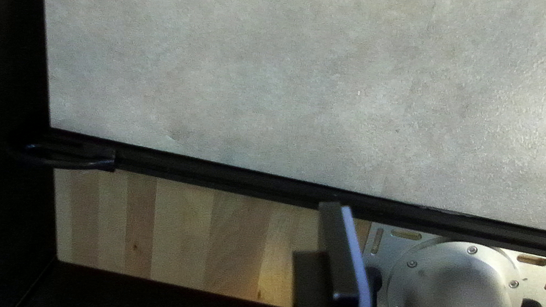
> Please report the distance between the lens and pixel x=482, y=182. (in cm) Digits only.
50.0
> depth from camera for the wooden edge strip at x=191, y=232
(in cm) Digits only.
57.1
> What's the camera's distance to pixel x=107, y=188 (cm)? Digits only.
56.3
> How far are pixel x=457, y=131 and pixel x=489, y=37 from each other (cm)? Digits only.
7.9
